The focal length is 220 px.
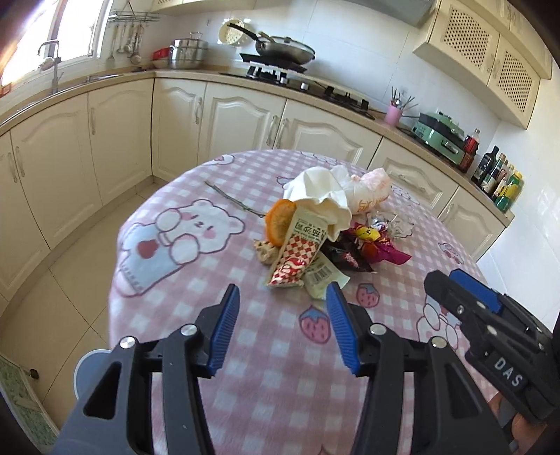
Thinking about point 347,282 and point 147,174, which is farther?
point 147,174

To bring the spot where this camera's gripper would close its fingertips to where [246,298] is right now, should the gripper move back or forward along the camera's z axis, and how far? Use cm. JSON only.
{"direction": "forward", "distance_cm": 2.7}

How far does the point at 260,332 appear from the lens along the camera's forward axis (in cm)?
14.0

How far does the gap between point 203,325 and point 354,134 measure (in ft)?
2.763

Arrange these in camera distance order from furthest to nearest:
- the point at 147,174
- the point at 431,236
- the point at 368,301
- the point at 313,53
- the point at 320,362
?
the point at 147,174 > the point at 313,53 > the point at 431,236 > the point at 368,301 > the point at 320,362

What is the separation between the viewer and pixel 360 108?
89.7 centimetres

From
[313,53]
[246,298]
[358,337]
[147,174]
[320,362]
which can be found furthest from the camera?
[147,174]

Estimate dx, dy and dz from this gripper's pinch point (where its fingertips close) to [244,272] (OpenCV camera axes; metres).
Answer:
(-0.030, -0.003, 0.044)

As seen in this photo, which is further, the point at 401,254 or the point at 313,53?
the point at 313,53

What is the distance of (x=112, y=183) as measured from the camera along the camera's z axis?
93.1 cm

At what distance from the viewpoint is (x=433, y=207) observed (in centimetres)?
77.3

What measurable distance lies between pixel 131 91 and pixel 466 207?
173.3cm

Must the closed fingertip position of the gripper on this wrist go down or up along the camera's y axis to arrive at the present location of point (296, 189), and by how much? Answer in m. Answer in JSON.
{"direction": "up", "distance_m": 0.077}

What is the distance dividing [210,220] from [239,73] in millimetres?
1387

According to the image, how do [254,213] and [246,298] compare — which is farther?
[254,213]

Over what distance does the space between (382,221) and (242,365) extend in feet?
0.741

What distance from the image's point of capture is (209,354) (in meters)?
0.067

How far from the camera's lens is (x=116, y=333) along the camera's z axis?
0.105 m

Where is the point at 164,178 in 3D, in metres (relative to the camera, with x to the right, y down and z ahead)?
(-0.773, -0.364, 1.233)

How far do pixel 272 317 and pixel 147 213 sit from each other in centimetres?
16.0

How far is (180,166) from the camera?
112.8 centimetres

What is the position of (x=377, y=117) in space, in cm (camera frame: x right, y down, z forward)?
(54.5, -66.5, 100.8)

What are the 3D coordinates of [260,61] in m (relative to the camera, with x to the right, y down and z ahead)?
(-0.103, -0.843, 0.800)

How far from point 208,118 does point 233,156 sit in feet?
2.545

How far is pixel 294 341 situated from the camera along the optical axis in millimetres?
141

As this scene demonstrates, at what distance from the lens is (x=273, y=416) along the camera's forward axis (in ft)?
0.319

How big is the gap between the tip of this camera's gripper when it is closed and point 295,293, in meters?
0.046
